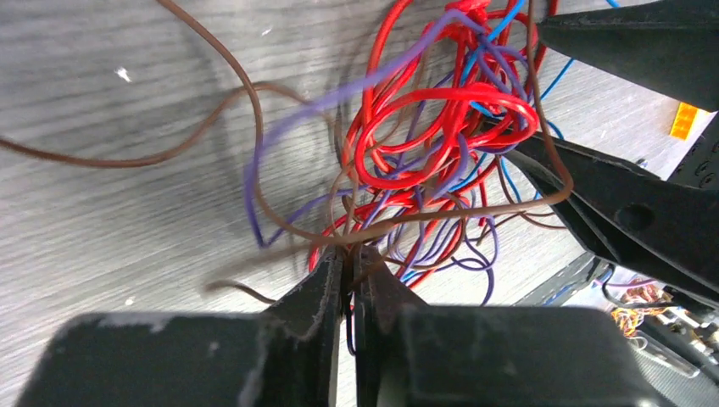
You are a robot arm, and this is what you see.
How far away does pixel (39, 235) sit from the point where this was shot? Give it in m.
Maybe 0.093 meters.

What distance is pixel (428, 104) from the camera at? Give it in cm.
Looks like 15.0 centimeters.

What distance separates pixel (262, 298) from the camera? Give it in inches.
Around 6.1 inches.

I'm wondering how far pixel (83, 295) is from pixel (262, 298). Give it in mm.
Around 64 millimeters, point to point.

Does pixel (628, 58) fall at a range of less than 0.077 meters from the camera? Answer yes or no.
no

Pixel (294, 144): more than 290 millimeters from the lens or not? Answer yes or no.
no

